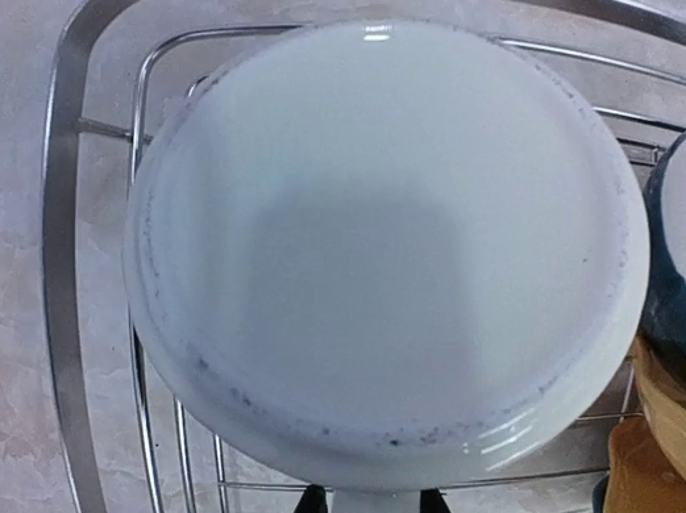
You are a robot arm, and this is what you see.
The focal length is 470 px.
For point (423, 133) and point (673, 157), which is farther from the camera?
A: point (423, 133)
B: point (673, 157)
B
Estimate the true distance between point (673, 157) and point (424, 283).
A: 1.5 in
B: 5.1 in
C: 2.7 in
B
For this image, determine the depth of point (315, 65).
A: 4.5 in
B: 2.8 in
B
Let me know the depth of point (395, 199).
A: 2.5 in
B: 0.6 in
C: 0.3 in
D: 1.2 in
A
Please give distance of point (315, 65) from point (175, 316).
A: 1.8 in
B: 0.4 in
C: 0.8 in
A
Find the distance between point (175, 316) and the camera.
A: 1.4 in
B: 2.4 in
B
